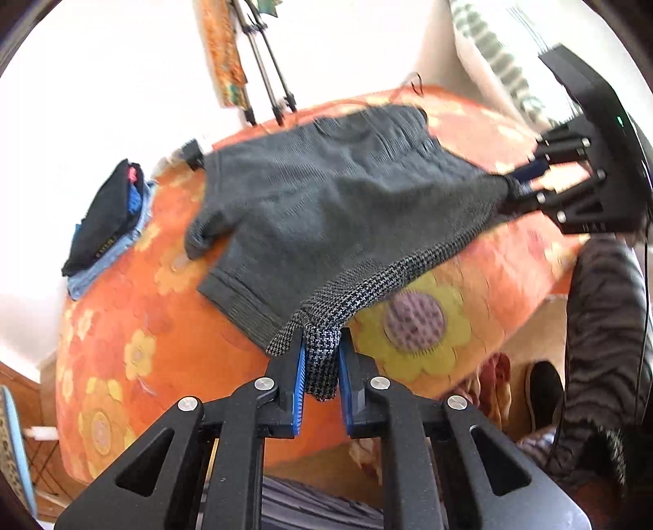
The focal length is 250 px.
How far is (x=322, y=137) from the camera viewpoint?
388mm

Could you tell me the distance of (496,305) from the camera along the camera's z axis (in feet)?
0.629

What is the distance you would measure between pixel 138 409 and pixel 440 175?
0.466m

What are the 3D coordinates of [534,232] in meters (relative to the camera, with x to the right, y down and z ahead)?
(0.267, -0.048, 0.225)

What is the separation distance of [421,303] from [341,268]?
7.9cm

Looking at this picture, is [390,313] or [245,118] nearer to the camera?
[390,313]

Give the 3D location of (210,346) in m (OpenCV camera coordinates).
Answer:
(-0.109, 0.075, 0.223)

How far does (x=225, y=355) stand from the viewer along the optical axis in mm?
215

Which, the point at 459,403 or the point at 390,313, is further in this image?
the point at 390,313

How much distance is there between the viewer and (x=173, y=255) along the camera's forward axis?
316 millimetres

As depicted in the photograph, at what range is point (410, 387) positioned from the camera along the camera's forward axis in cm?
17.1

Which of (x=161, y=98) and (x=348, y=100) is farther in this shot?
(x=348, y=100)

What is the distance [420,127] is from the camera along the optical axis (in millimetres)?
309

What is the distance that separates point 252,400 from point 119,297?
37.2cm

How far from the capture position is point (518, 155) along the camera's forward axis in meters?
0.320

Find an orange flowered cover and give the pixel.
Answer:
[122,326]

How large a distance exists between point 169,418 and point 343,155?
1.160ft

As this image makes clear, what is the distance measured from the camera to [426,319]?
0.201m
